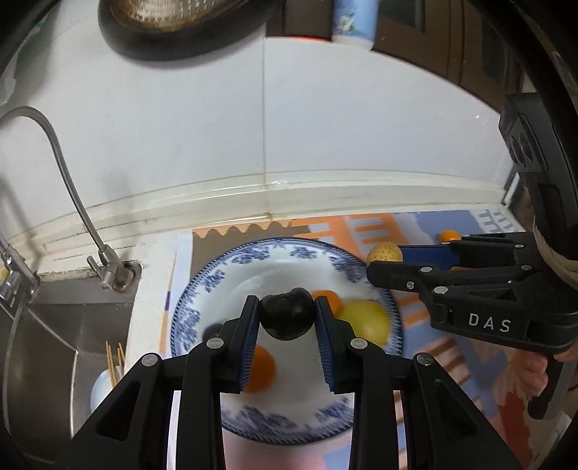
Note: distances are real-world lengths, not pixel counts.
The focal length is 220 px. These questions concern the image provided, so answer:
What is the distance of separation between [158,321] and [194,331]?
52 millimetres

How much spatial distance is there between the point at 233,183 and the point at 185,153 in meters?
0.079

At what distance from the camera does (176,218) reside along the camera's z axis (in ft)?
0.953

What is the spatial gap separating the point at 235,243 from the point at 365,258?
16.3 cm

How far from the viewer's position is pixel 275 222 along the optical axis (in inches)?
11.75

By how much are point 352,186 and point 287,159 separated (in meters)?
0.106

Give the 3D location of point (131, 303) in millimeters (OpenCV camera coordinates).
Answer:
(-192, 72, 220)

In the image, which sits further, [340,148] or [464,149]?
[464,149]

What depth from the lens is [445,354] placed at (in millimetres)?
166

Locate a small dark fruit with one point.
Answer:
(213, 329)

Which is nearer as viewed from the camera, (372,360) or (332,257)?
(372,360)

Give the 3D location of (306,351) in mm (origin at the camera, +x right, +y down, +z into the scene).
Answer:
(18, 92, 178)

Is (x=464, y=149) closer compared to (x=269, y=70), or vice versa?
(x=269, y=70)

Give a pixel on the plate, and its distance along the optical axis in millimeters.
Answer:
(231, 267), 238 millimeters

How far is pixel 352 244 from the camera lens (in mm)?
282

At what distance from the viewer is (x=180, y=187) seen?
274mm

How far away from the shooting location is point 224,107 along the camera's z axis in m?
0.217

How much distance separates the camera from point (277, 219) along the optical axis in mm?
305

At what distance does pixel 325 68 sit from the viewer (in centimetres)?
20.2
